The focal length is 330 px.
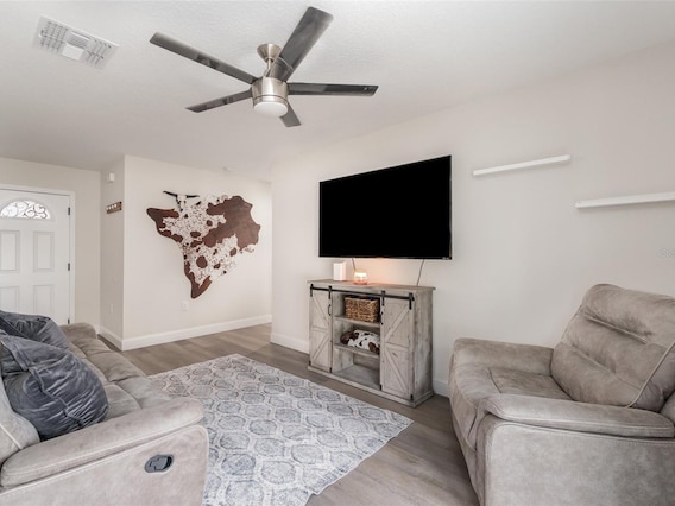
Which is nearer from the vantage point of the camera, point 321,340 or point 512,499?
point 512,499

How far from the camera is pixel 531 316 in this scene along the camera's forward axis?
244 cm

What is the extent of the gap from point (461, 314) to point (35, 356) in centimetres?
268

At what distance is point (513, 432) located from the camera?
1323 millimetres

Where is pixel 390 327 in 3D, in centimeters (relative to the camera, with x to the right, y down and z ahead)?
(43, 62, 274)

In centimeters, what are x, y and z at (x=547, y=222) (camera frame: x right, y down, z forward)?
(147, -21, 239)

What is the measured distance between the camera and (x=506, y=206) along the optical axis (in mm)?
2559

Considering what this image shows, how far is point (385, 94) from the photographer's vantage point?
256 cm

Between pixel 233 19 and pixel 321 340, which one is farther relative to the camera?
pixel 321 340

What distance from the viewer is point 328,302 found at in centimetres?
319

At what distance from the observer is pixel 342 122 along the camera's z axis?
309 cm

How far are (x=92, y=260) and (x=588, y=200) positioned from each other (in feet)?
18.9

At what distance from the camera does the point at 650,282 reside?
2.04 m

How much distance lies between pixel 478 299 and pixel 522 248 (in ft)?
1.67

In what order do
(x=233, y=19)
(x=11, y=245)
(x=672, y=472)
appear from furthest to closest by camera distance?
(x=11, y=245), (x=233, y=19), (x=672, y=472)

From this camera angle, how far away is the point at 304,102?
2.66 m

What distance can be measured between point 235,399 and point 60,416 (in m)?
1.60

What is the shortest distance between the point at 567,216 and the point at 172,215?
426 cm

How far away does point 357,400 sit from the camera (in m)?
2.67

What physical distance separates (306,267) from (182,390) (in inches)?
71.1

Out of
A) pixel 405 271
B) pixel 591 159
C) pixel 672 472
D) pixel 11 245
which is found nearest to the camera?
pixel 672 472

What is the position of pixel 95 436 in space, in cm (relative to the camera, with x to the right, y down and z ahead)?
(-82, 62, 107)

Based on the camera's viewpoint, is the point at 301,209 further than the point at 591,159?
Yes
